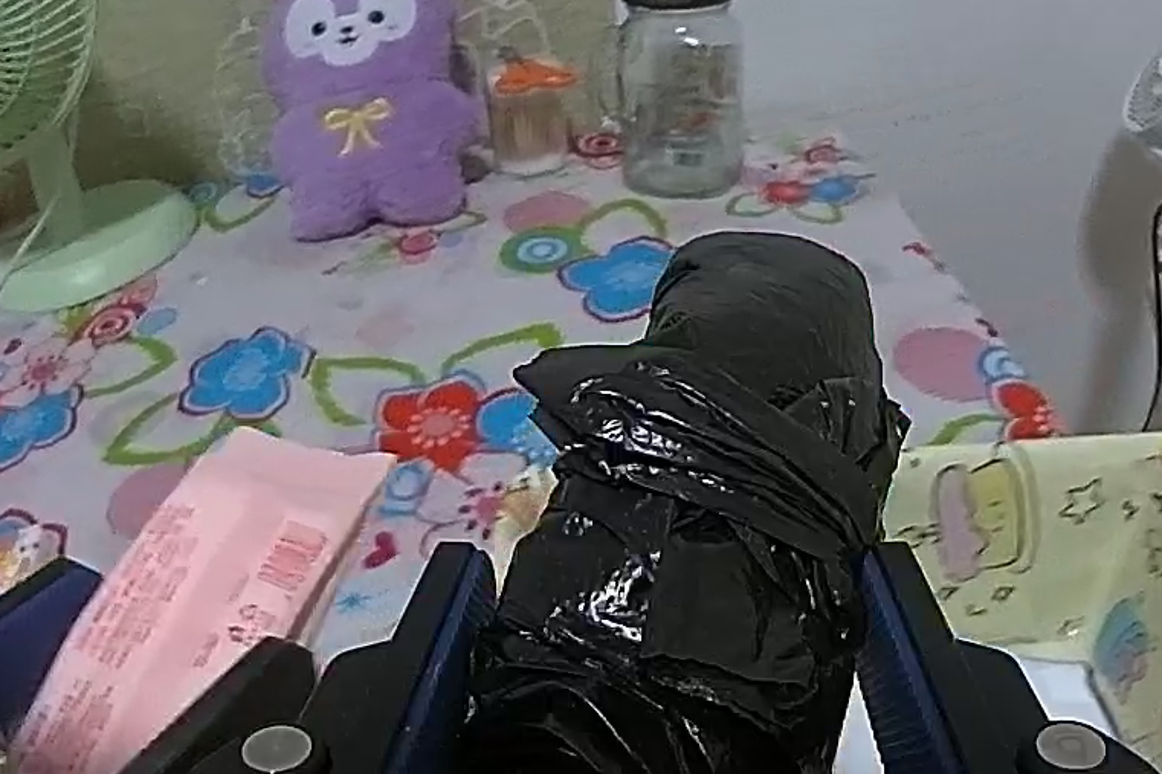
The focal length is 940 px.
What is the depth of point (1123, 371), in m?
0.975
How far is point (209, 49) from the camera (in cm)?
65.4
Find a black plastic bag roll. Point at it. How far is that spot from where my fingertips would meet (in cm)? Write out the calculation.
Where the fingertips would meet: at (679, 589), depth ≈ 12.9 cm
Black plastic bag roll: at (664, 658), depth ≈ 9.4 cm
Forward = object depth − fingertip depth = 9.4 − 12.9 = -3.5 cm
Right of the fingertips ≈ -0.2 cm
Down from the fingertips ≈ -0.2 cm
Straight-line distance = √(forward² + right² + down²) = √((-3.5)² + (-0.2)² + (-0.2)²) = 3.5 cm
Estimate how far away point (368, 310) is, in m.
0.521
